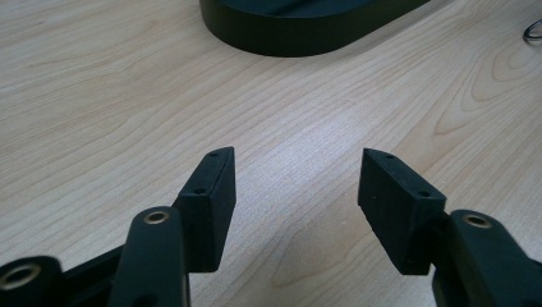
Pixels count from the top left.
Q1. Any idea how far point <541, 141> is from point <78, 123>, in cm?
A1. around 27.8 cm

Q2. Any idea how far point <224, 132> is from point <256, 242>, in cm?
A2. around 6.9 cm

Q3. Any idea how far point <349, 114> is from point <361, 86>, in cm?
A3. around 2.9 cm

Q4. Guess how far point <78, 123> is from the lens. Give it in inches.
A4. around 6.7 in

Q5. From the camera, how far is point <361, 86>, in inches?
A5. around 7.4 in

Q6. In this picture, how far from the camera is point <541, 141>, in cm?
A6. around 16.1 cm

